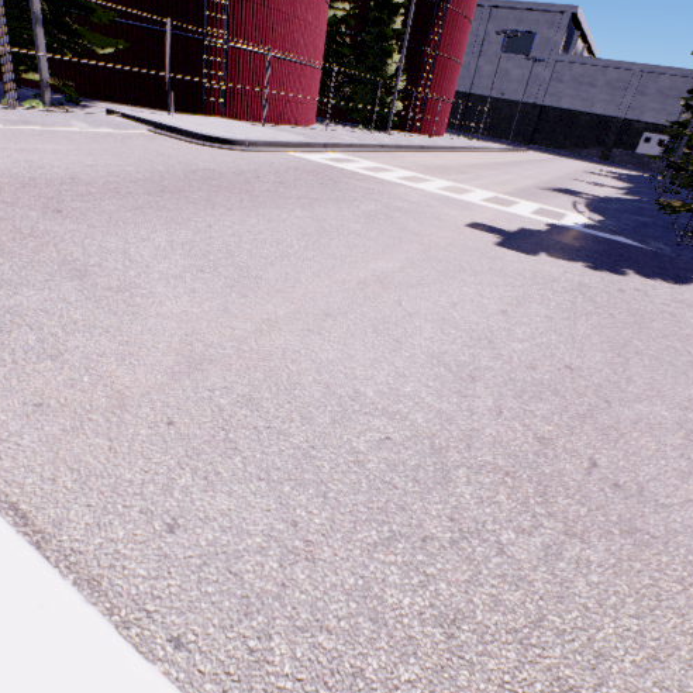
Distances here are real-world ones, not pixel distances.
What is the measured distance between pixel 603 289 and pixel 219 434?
6.47 metres

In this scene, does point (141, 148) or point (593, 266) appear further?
point (141, 148)

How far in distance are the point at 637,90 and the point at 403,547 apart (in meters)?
69.1

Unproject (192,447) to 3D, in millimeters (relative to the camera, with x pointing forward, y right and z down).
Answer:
(2674, -905, 588)

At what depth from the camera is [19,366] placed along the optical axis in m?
3.04

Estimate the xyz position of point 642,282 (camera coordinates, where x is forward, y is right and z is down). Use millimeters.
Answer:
(7705, 5106, -1113)

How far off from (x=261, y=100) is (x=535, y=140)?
183 feet

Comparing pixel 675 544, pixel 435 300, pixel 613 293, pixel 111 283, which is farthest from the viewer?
pixel 613 293

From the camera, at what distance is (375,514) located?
8.11 feet

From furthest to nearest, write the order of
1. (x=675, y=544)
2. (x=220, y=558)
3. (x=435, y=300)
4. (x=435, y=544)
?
(x=435, y=300) → (x=675, y=544) → (x=435, y=544) → (x=220, y=558)

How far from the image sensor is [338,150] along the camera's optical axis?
1739cm

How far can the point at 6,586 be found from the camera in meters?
1.86

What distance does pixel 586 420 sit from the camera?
3632 mm

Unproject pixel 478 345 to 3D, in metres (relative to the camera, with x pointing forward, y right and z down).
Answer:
(4.48, 1.31, -0.01)

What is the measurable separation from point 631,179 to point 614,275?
32795 millimetres

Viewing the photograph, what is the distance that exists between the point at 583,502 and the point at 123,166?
31.4 ft

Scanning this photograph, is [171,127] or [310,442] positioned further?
[171,127]

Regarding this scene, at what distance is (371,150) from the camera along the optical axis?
1957 centimetres

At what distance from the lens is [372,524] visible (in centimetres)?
241

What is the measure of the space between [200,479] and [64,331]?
191cm

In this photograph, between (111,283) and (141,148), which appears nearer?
(111,283)

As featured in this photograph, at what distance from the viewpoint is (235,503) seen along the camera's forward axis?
2384 millimetres

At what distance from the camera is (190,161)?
10.5 metres
